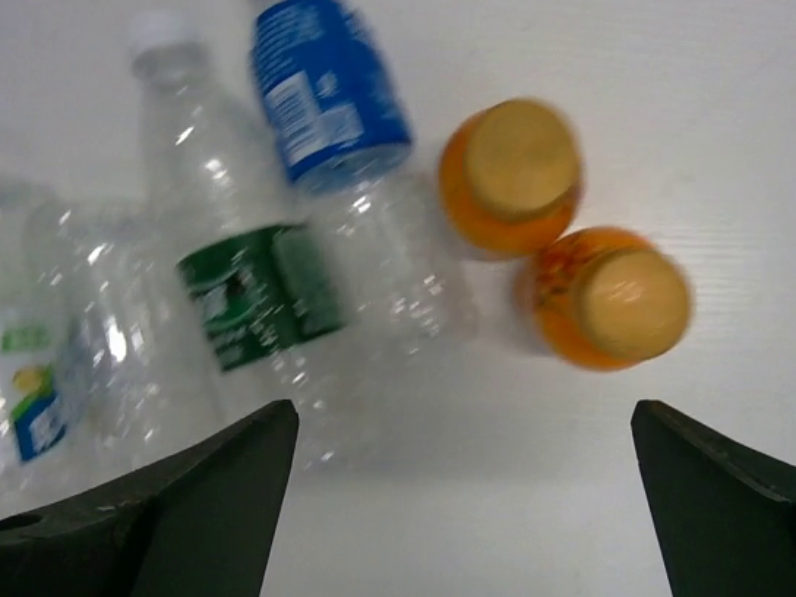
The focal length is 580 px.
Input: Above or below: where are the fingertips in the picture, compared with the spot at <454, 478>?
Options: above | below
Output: above
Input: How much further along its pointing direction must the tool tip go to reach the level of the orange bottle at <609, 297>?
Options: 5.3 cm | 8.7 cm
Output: 5.3 cm
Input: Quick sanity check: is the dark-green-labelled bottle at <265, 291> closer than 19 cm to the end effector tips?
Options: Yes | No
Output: Yes
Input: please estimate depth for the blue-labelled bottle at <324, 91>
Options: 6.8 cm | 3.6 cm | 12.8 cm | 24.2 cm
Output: 24.2 cm
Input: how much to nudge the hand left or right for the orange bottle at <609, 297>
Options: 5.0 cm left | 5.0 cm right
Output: 5.0 cm right
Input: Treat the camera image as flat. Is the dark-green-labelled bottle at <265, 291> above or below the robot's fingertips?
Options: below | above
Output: above
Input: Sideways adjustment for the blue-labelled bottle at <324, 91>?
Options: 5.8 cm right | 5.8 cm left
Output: 5.8 cm left
